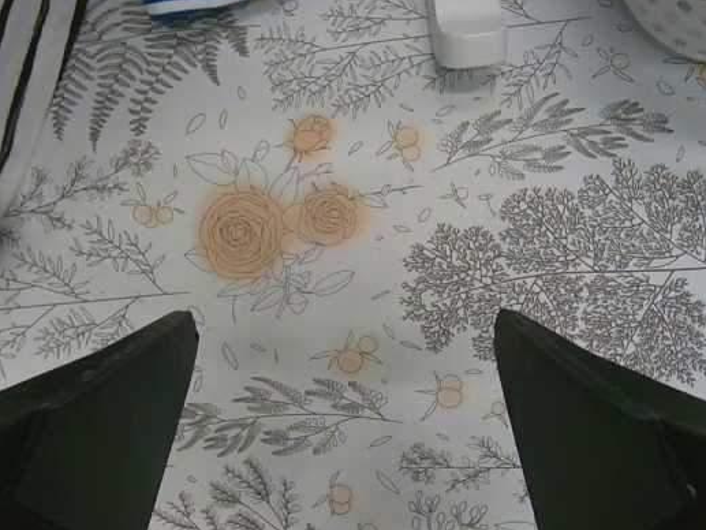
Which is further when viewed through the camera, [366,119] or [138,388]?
[366,119]

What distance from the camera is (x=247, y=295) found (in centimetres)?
24.9

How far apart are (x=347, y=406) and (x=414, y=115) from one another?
0.452 ft

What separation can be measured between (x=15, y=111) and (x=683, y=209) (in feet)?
1.05

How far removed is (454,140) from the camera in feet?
0.82

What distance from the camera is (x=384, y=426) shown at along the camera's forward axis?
0.801 feet

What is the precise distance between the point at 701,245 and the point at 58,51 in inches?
12.52

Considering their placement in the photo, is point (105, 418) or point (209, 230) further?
point (209, 230)

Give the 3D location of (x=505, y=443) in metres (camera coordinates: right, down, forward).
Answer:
(0.069, 0.080, 0.242)

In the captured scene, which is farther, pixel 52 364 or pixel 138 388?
pixel 52 364

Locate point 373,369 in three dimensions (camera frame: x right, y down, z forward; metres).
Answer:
(0.009, 0.047, 0.245)

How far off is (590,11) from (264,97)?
159 millimetres

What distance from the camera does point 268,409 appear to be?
0.807 ft

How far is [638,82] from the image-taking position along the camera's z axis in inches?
9.74

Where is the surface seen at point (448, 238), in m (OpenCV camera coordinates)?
(0.044, -0.012, 0.247)

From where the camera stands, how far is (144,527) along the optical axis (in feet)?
0.38

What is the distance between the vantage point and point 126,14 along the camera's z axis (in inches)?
10.11

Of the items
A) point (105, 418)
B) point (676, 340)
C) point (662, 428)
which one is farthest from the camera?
point (676, 340)

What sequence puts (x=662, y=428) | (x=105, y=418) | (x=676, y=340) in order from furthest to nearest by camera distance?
(x=676, y=340) > (x=105, y=418) > (x=662, y=428)

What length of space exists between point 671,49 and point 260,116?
0.20 m

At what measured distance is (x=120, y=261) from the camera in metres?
0.25

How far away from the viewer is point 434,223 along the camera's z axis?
24.8cm

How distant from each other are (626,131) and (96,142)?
250mm
